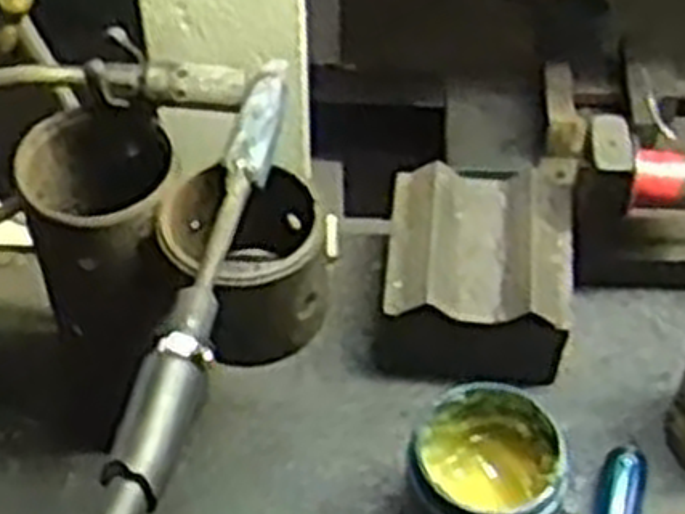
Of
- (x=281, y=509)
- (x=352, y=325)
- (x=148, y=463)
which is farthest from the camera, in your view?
(x=352, y=325)

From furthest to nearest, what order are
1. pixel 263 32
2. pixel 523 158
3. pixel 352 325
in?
1. pixel 523 158
2. pixel 263 32
3. pixel 352 325

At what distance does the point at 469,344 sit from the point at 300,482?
7.19 inches

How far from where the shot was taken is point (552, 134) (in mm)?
1178

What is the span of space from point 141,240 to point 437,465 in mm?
242

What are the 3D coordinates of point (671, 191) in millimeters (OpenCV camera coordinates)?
(211, -42, 809)

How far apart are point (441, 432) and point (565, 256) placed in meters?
0.15

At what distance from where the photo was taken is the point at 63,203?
0.71 m

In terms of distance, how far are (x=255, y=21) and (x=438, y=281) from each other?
29.4 centimetres

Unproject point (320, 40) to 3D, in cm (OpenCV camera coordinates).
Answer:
(-2.5, -24.3, 140.6)

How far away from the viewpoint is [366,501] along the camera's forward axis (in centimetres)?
80.6

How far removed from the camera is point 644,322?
2.941 ft

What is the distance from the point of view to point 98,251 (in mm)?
671

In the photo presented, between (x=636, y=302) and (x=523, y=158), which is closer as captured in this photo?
(x=636, y=302)

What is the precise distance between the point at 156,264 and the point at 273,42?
1.210ft

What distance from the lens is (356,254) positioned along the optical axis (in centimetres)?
92.1

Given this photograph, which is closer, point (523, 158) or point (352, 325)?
point (352, 325)

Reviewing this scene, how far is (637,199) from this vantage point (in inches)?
32.69

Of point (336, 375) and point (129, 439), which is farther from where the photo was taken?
point (336, 375)

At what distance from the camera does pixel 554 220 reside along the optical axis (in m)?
0.83

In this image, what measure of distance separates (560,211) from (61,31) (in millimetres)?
2048

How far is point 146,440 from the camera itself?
1.831 feet

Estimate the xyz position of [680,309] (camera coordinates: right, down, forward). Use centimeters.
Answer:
(23.9, 3.7, 89.1)
